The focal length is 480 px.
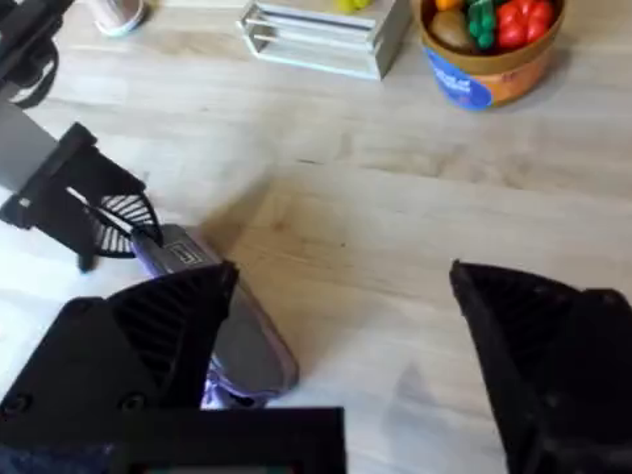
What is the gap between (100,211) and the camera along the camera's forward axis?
460 mm

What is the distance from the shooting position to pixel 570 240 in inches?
17.48

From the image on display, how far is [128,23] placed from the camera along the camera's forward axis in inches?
28.84

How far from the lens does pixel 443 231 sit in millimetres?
485

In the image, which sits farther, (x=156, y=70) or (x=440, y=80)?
(x=156, y=70)

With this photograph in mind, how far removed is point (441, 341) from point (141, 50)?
1.951 feet

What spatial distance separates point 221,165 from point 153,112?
150 millimetres

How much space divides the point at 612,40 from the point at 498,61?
189 mm

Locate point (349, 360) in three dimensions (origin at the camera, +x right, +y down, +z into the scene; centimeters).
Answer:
(3.3, 11.9, 46.6)

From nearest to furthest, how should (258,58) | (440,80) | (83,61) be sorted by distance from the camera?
(440,80) → (258,58) → (83,61)

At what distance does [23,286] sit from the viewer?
0.621 metres

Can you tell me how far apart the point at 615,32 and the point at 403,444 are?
0.492m

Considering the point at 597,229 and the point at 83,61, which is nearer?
the point at 597,229

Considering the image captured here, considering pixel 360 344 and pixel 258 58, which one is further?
pixel 258 58

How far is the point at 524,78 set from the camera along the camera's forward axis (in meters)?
0.467

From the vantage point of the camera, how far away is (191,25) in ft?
2.333

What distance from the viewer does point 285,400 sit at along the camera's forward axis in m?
0.472

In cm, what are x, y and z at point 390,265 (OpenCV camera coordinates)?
(7.6, 2.9, 48.8)

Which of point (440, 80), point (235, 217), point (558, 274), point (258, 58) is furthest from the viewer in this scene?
point (258, 58)

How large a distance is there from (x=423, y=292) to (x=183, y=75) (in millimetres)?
452

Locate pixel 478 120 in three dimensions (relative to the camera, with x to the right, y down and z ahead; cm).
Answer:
(17.9, -12.8, 52.1)

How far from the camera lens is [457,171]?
1.655 ft

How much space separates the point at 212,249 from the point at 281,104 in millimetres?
204
